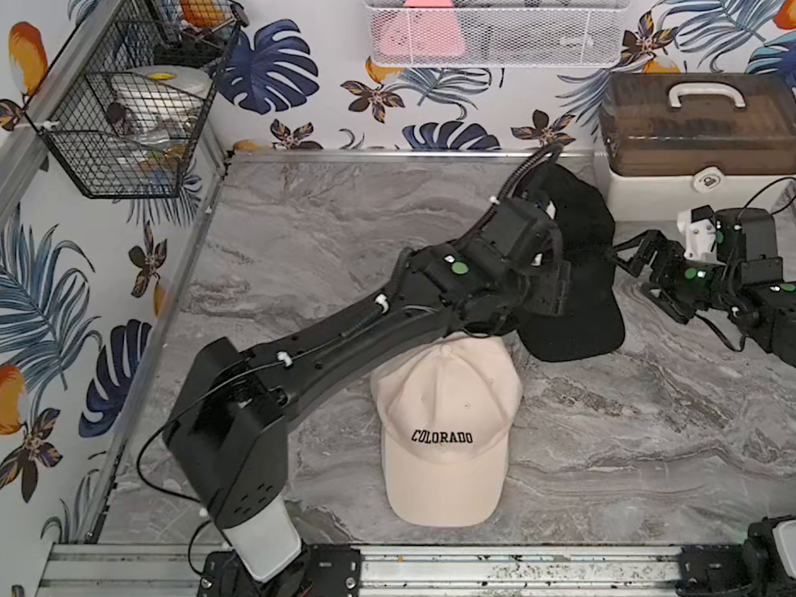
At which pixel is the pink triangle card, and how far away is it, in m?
(423, 27), 0.885 m
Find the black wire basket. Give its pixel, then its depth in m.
(123, 117), 0.858 m
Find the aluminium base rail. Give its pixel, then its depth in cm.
(424, 586), 77.0 cm
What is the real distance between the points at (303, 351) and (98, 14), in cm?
68.7
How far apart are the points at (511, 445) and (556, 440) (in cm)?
6.8
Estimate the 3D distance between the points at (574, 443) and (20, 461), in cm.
71.1
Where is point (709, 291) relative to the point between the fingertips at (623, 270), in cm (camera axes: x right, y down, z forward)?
7.1, 1.5, -13.5
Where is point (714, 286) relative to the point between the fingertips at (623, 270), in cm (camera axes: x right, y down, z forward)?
7.3, 0.8, -14.4
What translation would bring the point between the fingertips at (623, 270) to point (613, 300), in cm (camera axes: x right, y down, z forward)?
2.0, 6.3, 15.3
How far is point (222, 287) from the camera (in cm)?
104.0
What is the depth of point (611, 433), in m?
0.886
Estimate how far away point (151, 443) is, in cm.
44.9
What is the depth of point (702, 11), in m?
1.017
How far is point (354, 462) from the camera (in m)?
0.860
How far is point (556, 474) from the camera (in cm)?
84.9
